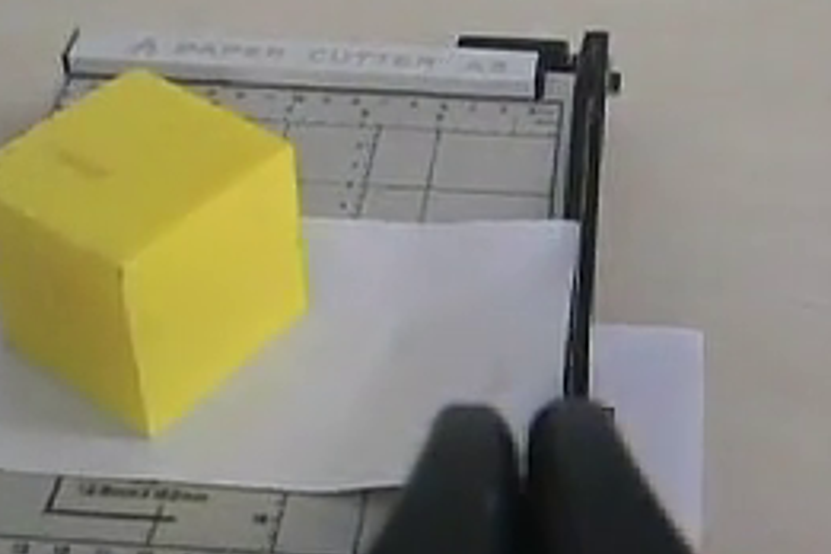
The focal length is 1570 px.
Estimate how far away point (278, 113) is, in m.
0.53
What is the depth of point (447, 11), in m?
0.65
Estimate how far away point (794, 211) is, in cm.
54.9
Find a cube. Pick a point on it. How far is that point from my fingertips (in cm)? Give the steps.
Where the fingertips would meet: at (523, 522), depth ≈ 12.1 cm
Cube: at (138, 224), depth ≈ 39.3 cm
Ahead = object depth - fingertip depth = 39.3 - 12.1 = 27.2 cm
Right of the fingertips ≈ -9.6 cm
Down from the fingertips ≈ 0.3 cm
Total distance = sqrt(ahead^2 + right^2 + down^2) = sqrt(27.2^2 + (-9.6)^2 + 0.3^2) = 28.8 cm
